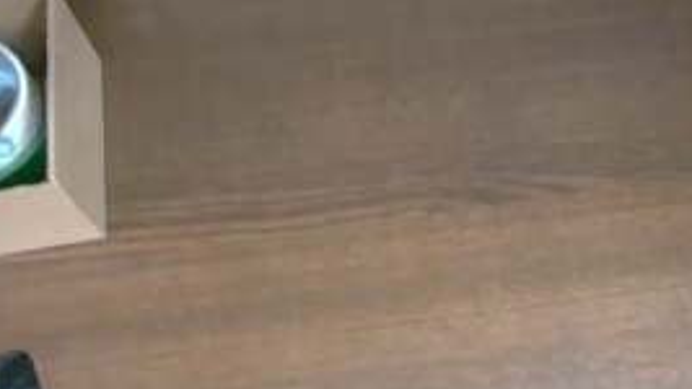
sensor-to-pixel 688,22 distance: 62.9 centimetres
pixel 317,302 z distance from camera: 56.1 centimetres
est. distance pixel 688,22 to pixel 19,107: 48.1 centimetres
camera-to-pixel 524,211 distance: 57.9 centimetres
